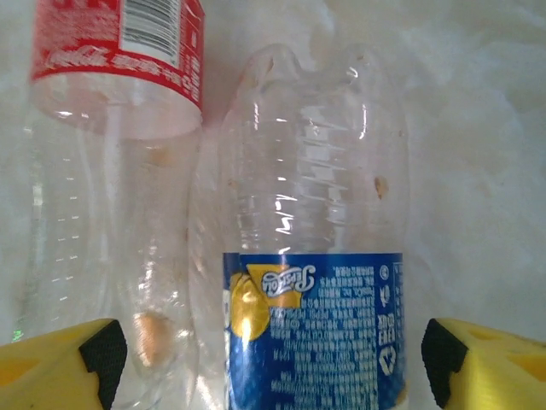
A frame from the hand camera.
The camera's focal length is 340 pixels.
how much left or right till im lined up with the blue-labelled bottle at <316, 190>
Right: 18 mm
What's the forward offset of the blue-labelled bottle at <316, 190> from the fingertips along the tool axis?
Roughly 65 mm
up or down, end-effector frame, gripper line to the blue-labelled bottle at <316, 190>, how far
Up: 16 mm
